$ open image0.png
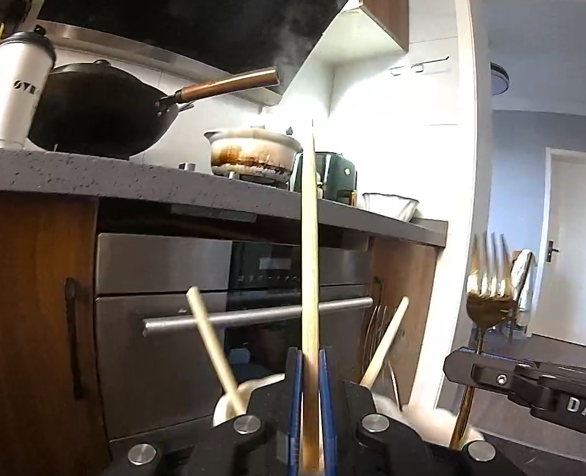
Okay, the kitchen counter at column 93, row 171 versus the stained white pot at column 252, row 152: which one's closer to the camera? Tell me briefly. Pretty sure it's the kitchen counter.
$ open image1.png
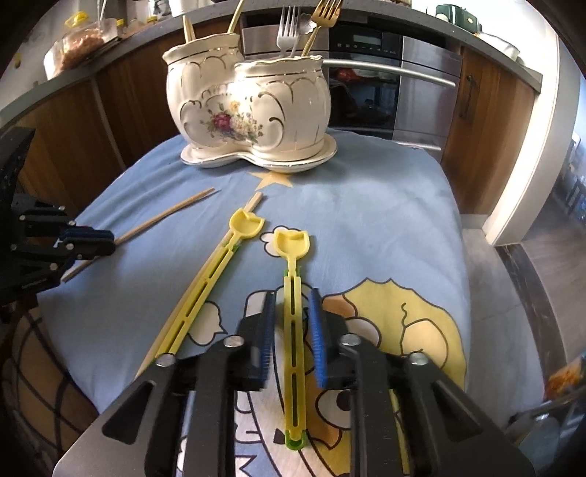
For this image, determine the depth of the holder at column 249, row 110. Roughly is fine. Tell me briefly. The camera is 17 cm from the holder at column 249, row 110.
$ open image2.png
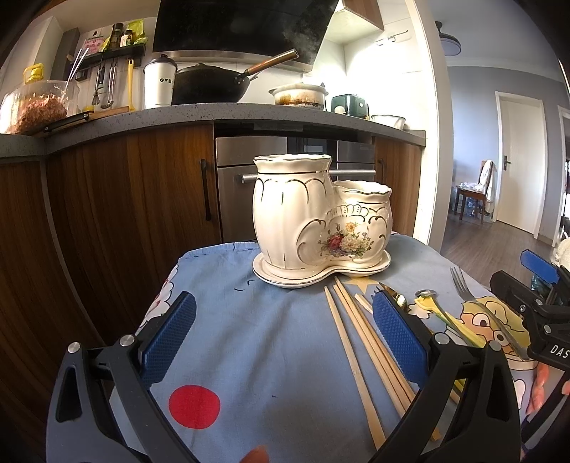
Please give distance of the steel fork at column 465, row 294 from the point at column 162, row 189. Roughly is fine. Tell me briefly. Estimated: 61 cm.
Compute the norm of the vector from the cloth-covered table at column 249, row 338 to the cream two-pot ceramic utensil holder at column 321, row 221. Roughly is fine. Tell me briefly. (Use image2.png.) approx 13 cm
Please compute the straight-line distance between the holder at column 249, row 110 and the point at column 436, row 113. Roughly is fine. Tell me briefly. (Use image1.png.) The distance is about 61 cm.
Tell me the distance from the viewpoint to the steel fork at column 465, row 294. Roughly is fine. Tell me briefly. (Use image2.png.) It's about 21 cm away.
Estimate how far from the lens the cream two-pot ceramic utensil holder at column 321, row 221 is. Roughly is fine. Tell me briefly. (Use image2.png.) The depth is 22 cm.
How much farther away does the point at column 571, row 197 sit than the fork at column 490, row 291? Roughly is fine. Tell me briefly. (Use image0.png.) It's 251 cm farther away.
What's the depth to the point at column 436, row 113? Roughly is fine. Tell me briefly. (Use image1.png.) I'd estimate 48 cm.
